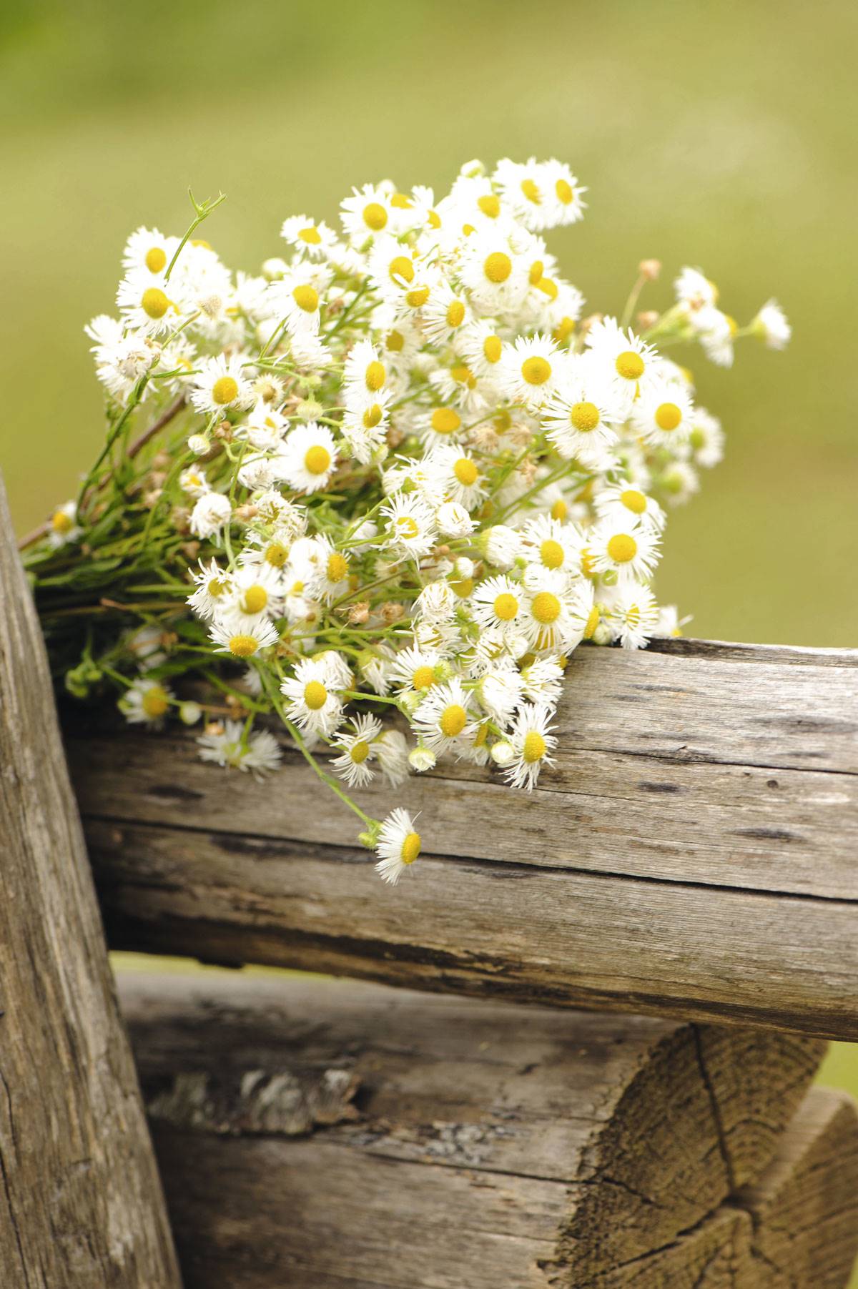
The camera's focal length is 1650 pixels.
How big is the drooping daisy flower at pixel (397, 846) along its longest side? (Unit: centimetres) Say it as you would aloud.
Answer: two centimetres
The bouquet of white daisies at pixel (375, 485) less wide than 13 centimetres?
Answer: no
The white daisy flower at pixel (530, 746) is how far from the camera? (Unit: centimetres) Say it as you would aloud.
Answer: thirty-nine centimetres
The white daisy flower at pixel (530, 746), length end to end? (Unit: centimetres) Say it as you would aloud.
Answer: two centimetres
